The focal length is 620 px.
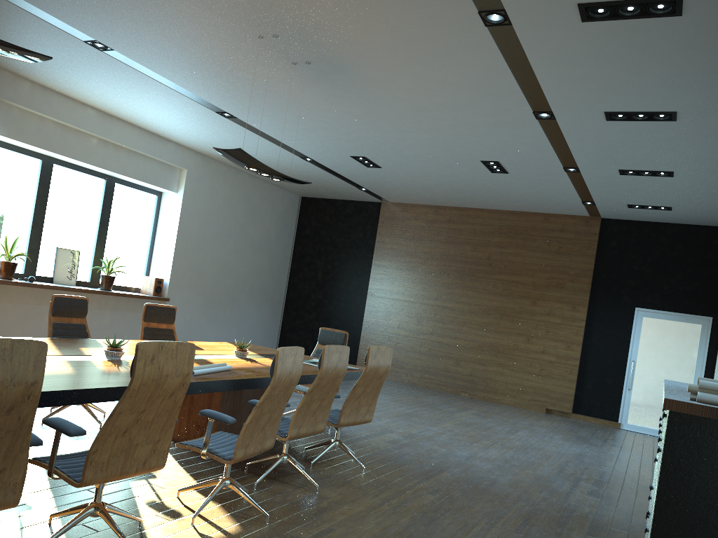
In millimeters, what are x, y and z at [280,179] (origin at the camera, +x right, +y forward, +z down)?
(-751, 5964, -1134)

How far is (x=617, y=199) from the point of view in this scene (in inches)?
383

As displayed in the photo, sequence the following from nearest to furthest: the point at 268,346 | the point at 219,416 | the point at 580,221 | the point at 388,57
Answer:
the point at 219,416
the point at 388,57
the point at 580,221
the point at 268,346

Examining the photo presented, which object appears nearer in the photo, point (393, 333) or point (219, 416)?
point (219, 416)

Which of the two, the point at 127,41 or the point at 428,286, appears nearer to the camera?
the point at 127,41

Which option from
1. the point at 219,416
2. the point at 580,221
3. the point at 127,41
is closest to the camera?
the point at 219,416

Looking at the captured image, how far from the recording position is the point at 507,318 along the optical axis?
1189cm

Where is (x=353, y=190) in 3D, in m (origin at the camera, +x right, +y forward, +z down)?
(-0.12, 12.48, -2.16)

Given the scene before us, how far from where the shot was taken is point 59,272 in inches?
376

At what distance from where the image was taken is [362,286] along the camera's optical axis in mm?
13419

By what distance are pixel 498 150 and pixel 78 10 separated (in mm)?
5032

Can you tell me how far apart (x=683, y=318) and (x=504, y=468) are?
6005mm

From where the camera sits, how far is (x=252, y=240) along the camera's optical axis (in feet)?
42.4

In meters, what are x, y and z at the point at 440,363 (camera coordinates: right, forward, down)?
(1.63, 12.41, 1.32)

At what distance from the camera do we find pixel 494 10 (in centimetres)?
451

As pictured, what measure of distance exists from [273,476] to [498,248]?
8268 millimetres

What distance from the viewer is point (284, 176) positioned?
19.3ft

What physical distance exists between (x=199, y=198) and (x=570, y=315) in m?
7.12

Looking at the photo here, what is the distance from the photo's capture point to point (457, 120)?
7123mm

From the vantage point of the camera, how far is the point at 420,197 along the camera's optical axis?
12112 mm

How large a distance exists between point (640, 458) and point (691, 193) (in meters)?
3.75

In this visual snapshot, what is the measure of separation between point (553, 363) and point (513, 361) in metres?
0.73

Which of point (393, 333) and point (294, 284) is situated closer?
point (393, 333)
